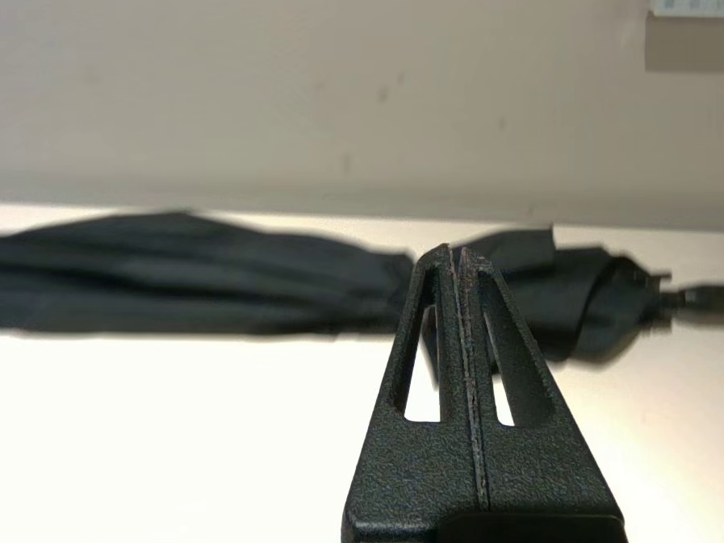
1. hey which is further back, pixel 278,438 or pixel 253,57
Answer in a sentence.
Between pixel 253,57 and pixel 278,438, the one that lies farther from the camera is pixel 253,57.
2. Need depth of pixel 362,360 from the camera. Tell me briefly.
The depth at pixel 362,360 is 35.3 centimeters.
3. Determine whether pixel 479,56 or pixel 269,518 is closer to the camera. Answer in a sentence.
Looking at pixel 479,56 and pixel 269,518, what sits nearer the lens is pixel 269,518.
